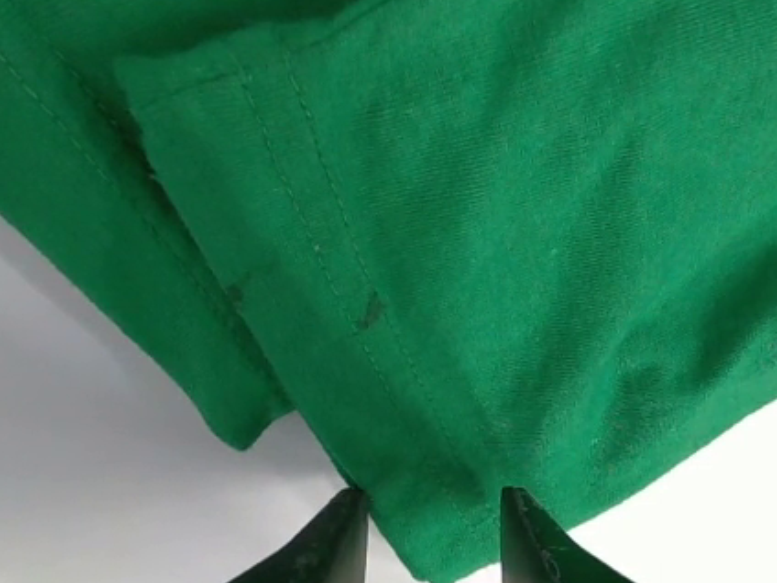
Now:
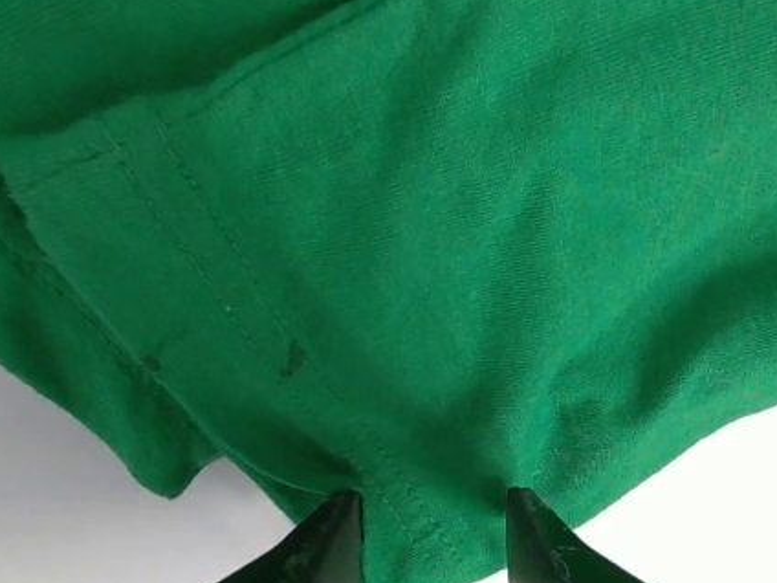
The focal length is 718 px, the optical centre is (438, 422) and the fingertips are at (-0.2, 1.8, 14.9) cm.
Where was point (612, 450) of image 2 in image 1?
[671, 418]
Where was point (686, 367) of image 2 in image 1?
[748, 335]
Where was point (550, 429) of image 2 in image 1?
[611, 397]
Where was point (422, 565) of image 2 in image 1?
[468, 536]
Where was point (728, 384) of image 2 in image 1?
out of view
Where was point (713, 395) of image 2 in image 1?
[771, 365]
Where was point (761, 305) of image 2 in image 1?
out of view
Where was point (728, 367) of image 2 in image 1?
out of view
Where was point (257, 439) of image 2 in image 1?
[326, 393]
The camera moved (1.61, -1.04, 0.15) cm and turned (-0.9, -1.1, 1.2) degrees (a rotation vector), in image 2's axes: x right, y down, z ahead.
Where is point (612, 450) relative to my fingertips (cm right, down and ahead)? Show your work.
Match in image 1: (671, 418)
Lens distortion: small
Corrected for the turn = (671, 418) rotated by (0.9, 1.1, -1.2) degrees = (686, 402)
Parallax in x = 686 − 612 = 74 px
Pixels from centre = 686 − 438 = 248 px
Depth = (focal length × move right − pixels from centre × move ahead) ÷ parallax = (718 × 1.61 − 248 × 0.15) ÷ 74 = (1155.98 − 37.2) ÷ 74 = 1118.78 ÷ 74 = 15.1 cm
Right of the camera = (x − centre x) × depth ÷ focal length = (612 − 438) × 15.1 ÷ 718 = 3.7 cm
Down from the camera = (y − centre y) × depth ÷ focal length = (450 − 422) × 15.1 ÷ 718 = 0.6 cm
From the fingertips = (right, down, depth) − fingertips = (3.7, 0.6, 15.1) − (-0.2, 1.8, 14.9) = (3.9, -1.2, 0.2) cm
Would the fingertips close on that exact spot? maybe
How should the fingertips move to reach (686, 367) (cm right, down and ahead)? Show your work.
Match in image 1: (748, 335)
Lens distortion: small
Corrected for the turn = (748, 335) rotated by (0.9, 1.1, -1.2) degrees = (763, 316)
Parallax in x = 763 − 686 = 77 px
Pixels from centre = 763 − 438 = 325 px
Depth = (focal length × move right − pixels from centre × move ahead) ÷ parallax = (718 × 1.61 − 325 × 0.15) ÷ 77 = (1155.98 − 48.75) ÷ 77 = 1107.23 ÷ 77 = 14.4 cm
Right of the camera = (x − centre x) × depth ÷ focal length = (686 − 438) × 14.4 ÷ 718 = 5.0 cm
Down from the camera = (y − centre y) × depth ÷ focal length = (367 − 422) × 14.4 ÷ 718 = -1.1 cm
From the fingertips = (right, down, depth) − fingertips = (5.0, -1.1, 14.4) − (-0.2, 1.8, 14.9) = (5.2, -2.9, -0.5) cm
Would the fingertips close on that exact spot? no
